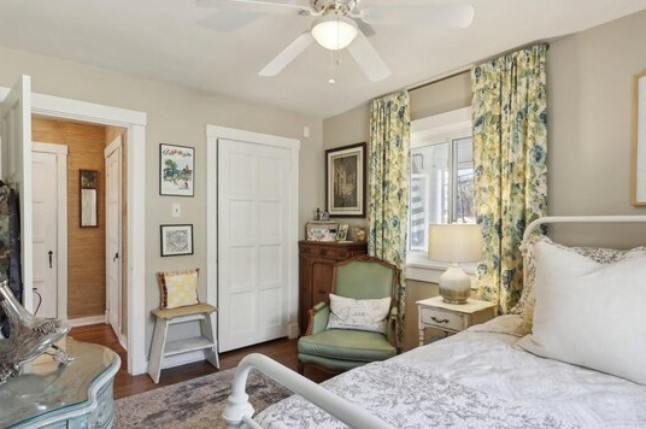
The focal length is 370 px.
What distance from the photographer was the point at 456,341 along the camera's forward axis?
5.95 ft

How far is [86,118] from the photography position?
284 centimetres

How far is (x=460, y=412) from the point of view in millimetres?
1163

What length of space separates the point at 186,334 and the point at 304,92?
244 cm

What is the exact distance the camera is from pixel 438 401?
1230mm

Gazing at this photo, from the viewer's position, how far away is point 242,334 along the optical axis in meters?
3.71

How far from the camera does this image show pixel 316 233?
157 inches

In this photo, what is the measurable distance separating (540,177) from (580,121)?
41 cm

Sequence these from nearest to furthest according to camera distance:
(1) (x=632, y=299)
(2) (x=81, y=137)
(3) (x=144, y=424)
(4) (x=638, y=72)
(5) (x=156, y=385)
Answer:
(1) (x=632, y=299)
(4) (x=638, y=72)
(3) (x=144, y=424)
(5) (x=156, y=385)
(2) (x=81, y=137)

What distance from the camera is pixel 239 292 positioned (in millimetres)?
3689

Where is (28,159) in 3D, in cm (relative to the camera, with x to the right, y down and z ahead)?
(-148, -28, 189)

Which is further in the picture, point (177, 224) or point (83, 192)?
point (83, 192)

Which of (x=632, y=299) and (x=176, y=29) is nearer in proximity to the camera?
(x=632, y=299)

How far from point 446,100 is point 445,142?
356 mm

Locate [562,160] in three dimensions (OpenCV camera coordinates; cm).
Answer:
(154, -35, 232)

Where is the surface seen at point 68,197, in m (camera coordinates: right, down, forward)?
(-3.01, -0.21, 4.44)

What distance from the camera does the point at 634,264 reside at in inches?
56.5

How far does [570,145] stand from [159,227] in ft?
10.4

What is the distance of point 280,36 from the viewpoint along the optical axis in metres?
2.28

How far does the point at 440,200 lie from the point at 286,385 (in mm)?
2573

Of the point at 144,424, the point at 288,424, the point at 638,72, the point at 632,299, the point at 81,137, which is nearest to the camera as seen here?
the point at 288,424

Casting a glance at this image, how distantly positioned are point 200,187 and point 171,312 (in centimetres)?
112

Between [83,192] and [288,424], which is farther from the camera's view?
[83,192]
